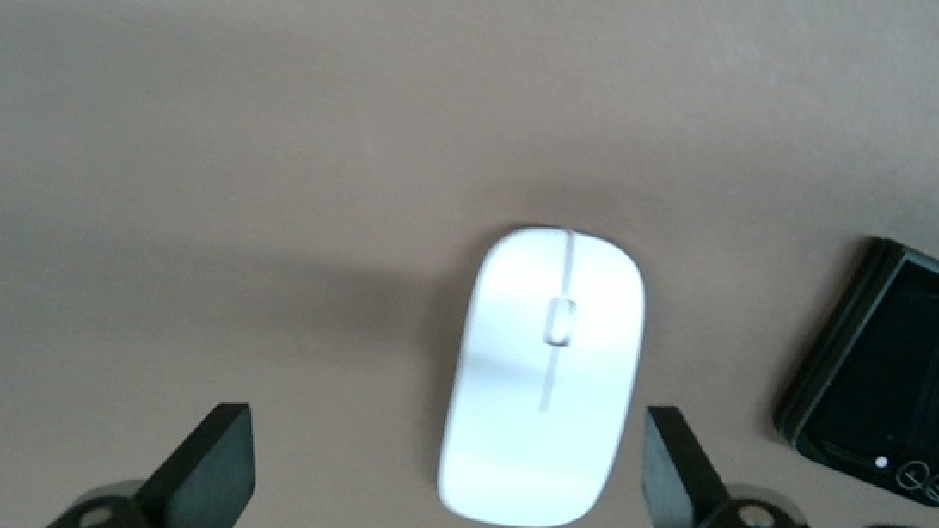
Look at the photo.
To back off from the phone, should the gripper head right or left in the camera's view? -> left
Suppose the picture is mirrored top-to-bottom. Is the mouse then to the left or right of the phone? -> left
